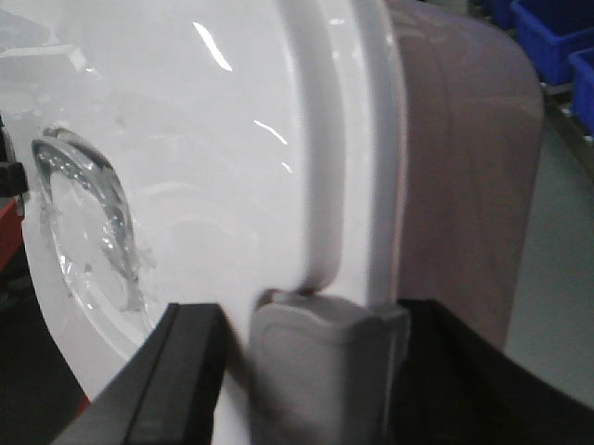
Query: Please report the distance between the lens and pixel column 121, row 296. (Unit: centimeters) No need to be exact. Return JSON.
Result: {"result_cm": 19}
Query: how far away is pixel column 493, row 154 from the camera in this shot
(Unit: centimeters) No need to be exact. Return JSON.
Result: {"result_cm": 12}
Query: What's the distance from my viewpoint to pixel column 309, row 372 in centimeters? No need to be exact. Return JSON.
Result: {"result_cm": 9}
Query: Estimate the real-world distance between pixel column 451, row 174 and pixel column 200, row 387. (Unit: centimeters) No need to be exact. Return JSON.
Result: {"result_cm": 7}
Query: How much further from the lens than pixel column 200, row 387 is pixel column 130, row 350 in centimeters? No need to be exact. Return JSON.
Result: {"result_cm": 14}
Query: How far away from the viewer does pixel column 185, row 395 sit in centimeters? No need to be exact. Return JSON.
Result: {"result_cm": 7}
